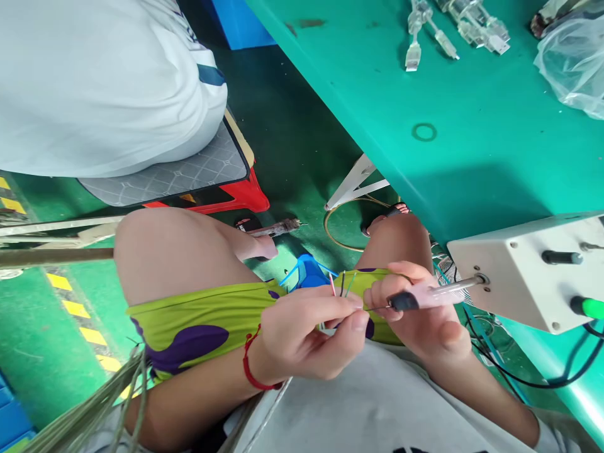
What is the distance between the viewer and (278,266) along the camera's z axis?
0.97 metres

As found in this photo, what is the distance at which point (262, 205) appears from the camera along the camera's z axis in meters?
0.96

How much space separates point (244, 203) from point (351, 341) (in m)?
0.78

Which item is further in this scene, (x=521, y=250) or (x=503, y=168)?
(x=503, y=168)

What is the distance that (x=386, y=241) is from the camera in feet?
1.32

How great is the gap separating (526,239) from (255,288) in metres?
0.39

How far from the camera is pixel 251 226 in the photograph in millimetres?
866

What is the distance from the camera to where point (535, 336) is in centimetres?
17.0

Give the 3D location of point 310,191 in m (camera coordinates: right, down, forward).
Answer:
(0.048, -0.242, 1.023)

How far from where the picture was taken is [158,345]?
311 mm

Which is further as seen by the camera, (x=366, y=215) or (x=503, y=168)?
(x=366, y=215)

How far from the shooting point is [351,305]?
0.14 metres

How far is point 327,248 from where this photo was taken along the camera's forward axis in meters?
0.97

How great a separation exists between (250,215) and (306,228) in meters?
0.27

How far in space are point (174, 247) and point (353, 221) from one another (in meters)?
0.81

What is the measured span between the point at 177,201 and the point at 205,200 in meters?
0.12

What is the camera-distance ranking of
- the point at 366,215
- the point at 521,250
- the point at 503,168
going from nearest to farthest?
the point at 521,250
the point at 503,168
the point at 366,215

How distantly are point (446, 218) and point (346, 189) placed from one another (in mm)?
480

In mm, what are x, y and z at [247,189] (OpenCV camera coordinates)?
(-206, -194, 808)

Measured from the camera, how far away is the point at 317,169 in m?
1.03

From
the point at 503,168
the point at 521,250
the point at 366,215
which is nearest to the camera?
the point at 521,250

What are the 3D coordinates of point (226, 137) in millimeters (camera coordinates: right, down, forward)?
(-179, -284, 502)
